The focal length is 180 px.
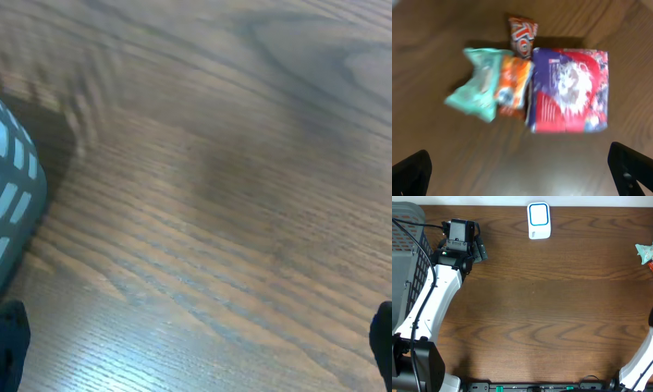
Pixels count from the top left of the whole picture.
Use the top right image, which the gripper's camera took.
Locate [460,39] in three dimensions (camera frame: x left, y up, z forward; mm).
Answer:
(114, 107, 317)

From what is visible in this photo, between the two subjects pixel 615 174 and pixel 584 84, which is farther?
pixel 584 84

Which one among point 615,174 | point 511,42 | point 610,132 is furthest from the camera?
point 610,132

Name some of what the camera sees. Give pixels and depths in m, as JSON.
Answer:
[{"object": "mint-green packet", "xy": [481, 82], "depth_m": 0.282}, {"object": "purple-and-red bag", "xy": [569, 89], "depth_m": 0.267}, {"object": "small orange-and-white packet", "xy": [514, 76], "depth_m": 0.258}]

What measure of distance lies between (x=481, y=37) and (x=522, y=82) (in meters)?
0.13

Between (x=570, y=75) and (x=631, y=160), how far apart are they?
7.98 inches

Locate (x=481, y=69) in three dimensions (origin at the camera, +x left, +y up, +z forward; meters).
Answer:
(0.066, 0.046, 0.282)

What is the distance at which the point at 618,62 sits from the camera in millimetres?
339

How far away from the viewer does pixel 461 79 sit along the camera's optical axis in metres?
0.32

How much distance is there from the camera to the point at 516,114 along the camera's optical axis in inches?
12.32

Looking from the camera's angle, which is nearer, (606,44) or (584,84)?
(584,84)

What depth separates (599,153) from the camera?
33.0 cm

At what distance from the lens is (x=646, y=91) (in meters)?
0.34

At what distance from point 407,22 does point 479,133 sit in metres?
0.24

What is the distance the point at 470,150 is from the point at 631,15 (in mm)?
396

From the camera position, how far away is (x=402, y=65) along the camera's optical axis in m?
0.31

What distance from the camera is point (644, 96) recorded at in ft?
1.12

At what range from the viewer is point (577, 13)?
0.34 metres
